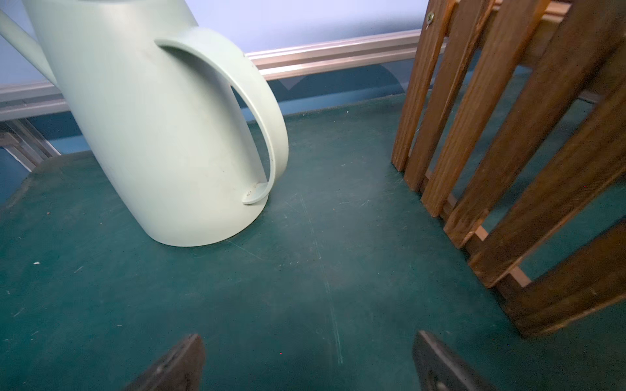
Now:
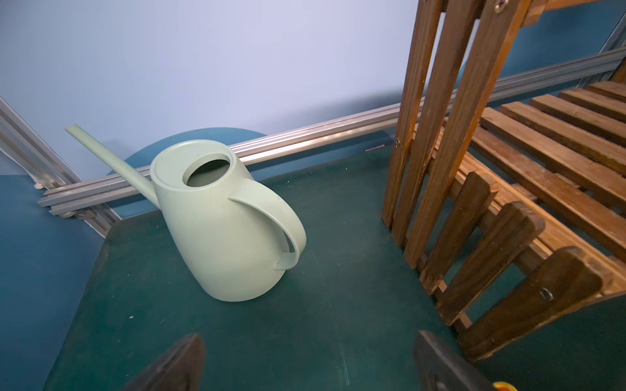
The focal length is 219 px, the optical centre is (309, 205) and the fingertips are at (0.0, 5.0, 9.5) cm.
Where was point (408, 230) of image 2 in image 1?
[431, 162]
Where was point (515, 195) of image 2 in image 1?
out of view
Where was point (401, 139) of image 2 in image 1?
[436, 11]
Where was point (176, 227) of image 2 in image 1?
[74, 95]
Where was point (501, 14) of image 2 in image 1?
out of view
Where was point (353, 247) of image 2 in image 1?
[354, 191]
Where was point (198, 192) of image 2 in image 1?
[97, 10]
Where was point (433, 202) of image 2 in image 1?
[489, 84]
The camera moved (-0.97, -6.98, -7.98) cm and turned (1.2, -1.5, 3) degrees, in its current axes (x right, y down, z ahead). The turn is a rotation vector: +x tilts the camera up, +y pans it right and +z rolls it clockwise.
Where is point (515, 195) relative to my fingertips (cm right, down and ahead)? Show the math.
In image 1: out of view, so can't triangulate
Depth by eye: about 16.3 cm
Right of the camera = (x - centre x) * depth / focal length = (515 - 309) * 16.3 / 219 = 15.3 cm
Down from the camera = (y - centre y) * depth / focal length = (195 - 205) * 16.3 / 219 = -0.7 cm
Offset = (right, down, depth) - fingertips = (15.3, -0.7, 16.3) - (0.0, 5.0, 9.5) = (15.3, -5.7, 6.8) cm
If I closed now, would that point be between the fingertips? no
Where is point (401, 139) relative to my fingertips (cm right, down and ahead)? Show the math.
In image 1: (436, 11)
Lens distortion: small
With the camera's turn undone = (436, 11) rotated by (-1.2, 1.5, -3) degrees = (431, 10)
Disparity in y = 10 - 139 = -129 px
Pixels from centre = 10 - 205 = -195 px
Depth = (focal length * move down - pixels from centre * move ahead) / disparity = (219 * (-6.98) - (-195) * (-7.98)) / (-129) = (-1528.62 - 1556.1) / (-129) = -3084.72 / (-129) = 23.9 cm
Right of the camera: about 10.1 cm
Down from the camera: about -6.8 cm
Offset = (right, down, depth) - fingertips = (10.1, -6.8, 23.9) - (0.0, 5.0, 9.5) = (10.1, -11.8, 14.4) cm
If I closed now, would that point be between the fingertips? no
